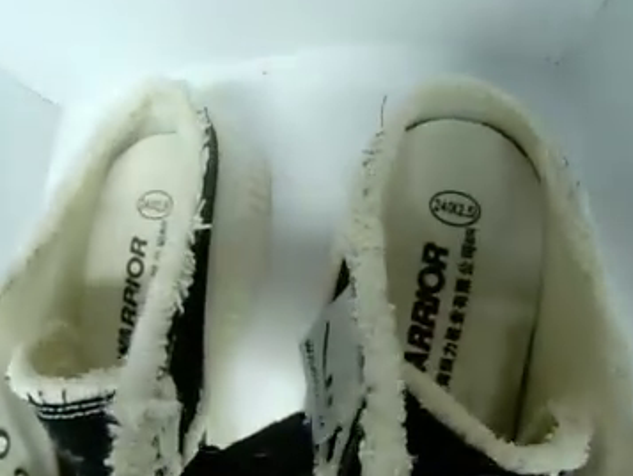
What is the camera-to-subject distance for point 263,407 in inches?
5.57

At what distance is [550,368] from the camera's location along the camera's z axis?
0.301 feet

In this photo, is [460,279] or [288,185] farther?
[288,185]

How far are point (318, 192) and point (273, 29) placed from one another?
81 mm

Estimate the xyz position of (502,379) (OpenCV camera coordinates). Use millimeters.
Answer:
(63, 46, 109)

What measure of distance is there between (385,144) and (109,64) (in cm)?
15.6

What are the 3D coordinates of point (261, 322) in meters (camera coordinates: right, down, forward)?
(-0.022, 0.034, 0.148)

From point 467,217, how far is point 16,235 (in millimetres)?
218

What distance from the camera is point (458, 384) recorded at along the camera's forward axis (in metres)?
0.11

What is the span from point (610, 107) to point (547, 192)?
0.07m

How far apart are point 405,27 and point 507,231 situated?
0.10 metres

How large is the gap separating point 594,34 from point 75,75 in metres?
0.26

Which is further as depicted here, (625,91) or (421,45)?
(421,45)

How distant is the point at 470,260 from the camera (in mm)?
118

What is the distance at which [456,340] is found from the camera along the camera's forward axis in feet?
0.38

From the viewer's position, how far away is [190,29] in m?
0.15

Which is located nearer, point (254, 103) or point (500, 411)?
point (500, 411)

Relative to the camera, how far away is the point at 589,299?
7.8cm

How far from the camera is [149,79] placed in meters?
0.18

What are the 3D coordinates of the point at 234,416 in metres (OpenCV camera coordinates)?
(-0.035, 0.073, 0.141)

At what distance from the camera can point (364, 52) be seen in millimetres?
166
